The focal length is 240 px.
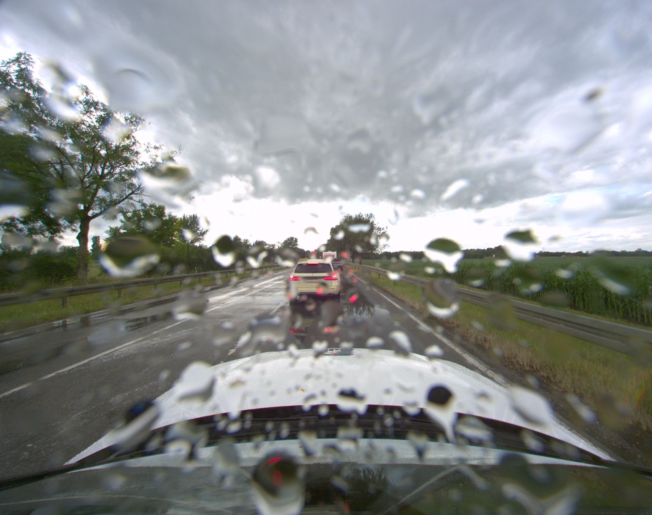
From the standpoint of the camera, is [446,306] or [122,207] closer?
[446,306]

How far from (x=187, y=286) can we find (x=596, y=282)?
64.6 ft

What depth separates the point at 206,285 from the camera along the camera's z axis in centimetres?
1470

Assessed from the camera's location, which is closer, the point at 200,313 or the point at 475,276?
the point at 200,313

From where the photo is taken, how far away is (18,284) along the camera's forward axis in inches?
747

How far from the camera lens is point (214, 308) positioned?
24.9ft

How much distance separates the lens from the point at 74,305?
350 inches

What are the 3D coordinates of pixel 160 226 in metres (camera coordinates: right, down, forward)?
(-21.83, -3.69, 31.39)

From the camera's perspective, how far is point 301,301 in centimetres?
793

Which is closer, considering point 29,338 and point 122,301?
point 29,338

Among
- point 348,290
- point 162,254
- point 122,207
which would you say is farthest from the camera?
point 162,254

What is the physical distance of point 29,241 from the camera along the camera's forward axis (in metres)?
21.5

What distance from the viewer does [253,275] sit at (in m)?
23.1

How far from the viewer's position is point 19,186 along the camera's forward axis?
1630 cm

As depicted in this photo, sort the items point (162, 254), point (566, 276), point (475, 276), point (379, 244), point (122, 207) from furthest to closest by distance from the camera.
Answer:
point (379, 244), point (162, 254), point (475, 276), point (122, 207), point (566, 276)

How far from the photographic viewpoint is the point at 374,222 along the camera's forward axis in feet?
169

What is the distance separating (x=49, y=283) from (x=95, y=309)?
21.1m

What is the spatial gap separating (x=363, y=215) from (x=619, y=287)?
1763 inches

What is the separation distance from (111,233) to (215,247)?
14999 mm

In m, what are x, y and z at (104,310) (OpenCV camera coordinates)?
(-7.33, 1.76, 7.90)

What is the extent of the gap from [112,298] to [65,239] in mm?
21524

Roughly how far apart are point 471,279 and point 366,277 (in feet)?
28.3

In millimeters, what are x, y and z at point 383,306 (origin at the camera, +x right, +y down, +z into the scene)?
(1643, 1527, 7518)
